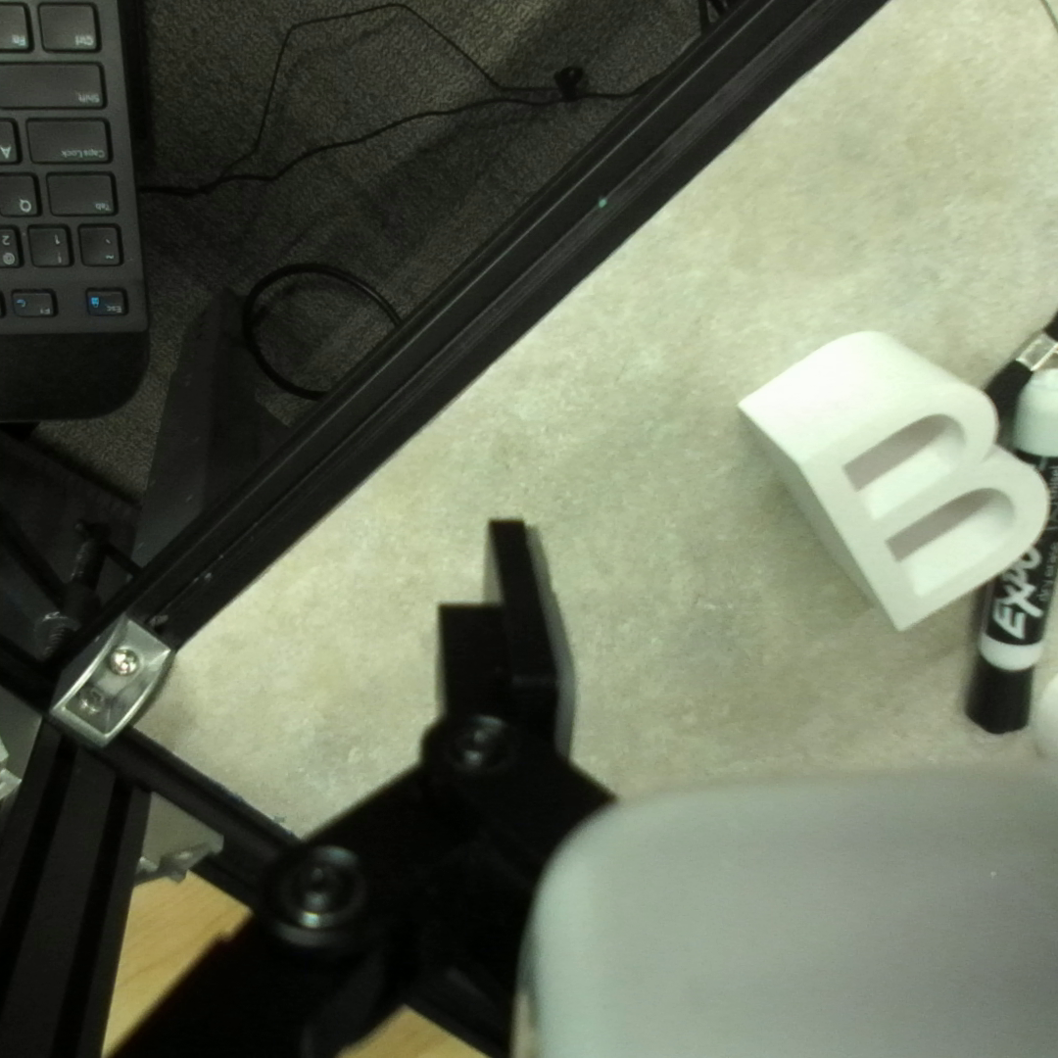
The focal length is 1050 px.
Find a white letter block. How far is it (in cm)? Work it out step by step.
Pixel: (924, 501)
Endpoints: (823, 347), (981, 584)
Size in pixels = sqrt((981 - 823)^2 + (584 - 347)^2) = 285 px
Actual size: about 7.5 cm
Distance from the camera = focal length * actual size / size in pixels = 1050 * 7.5 / 285 = 27.6 cm
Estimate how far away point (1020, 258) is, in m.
0.28
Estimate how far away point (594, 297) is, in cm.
27.2
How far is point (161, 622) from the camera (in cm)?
31.0
